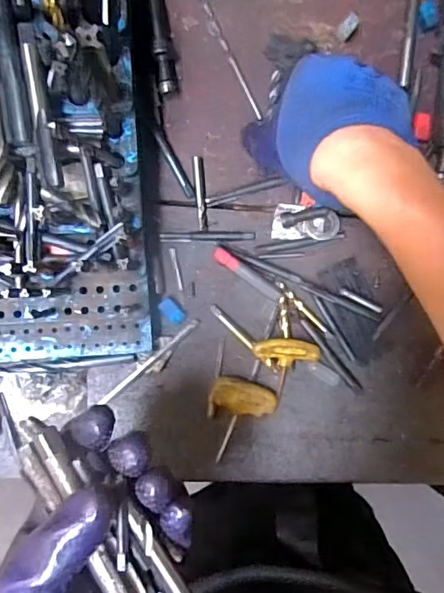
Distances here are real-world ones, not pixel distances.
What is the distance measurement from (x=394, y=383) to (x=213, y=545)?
211mm

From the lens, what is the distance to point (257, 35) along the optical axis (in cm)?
43.2

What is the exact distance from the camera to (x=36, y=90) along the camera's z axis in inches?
13.84

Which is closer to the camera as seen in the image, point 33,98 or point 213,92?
point 33,98

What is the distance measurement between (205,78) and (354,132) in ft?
0.55

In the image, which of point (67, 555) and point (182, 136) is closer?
point (67, 555)

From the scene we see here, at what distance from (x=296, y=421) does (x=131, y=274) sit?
0.19 meters

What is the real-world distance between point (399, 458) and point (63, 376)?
308mm

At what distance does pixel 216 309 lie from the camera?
1.421 ft

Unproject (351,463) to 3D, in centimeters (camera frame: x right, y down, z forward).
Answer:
(11.8, 15.2, 45.1)

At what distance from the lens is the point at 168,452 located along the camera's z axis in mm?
435

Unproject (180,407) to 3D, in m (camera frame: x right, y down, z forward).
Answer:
(-0.037, 0.097, 0.440)

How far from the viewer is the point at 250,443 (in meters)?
0.44

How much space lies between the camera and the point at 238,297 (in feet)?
1.44

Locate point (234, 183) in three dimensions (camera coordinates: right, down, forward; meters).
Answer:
(0.010, -0.095, 0.432)

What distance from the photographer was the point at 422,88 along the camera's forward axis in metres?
0.45

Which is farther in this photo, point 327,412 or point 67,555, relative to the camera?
point 327,412

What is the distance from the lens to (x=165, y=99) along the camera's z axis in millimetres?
426

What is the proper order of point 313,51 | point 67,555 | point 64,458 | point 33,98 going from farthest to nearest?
point 313,51 > point 33,98 > point 64,458 > point 67,555

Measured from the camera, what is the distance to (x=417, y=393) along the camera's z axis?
452mm

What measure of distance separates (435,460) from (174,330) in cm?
26.6

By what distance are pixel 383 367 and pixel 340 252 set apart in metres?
0.11

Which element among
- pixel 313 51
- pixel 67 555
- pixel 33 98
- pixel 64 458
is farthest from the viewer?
pixel 313 51
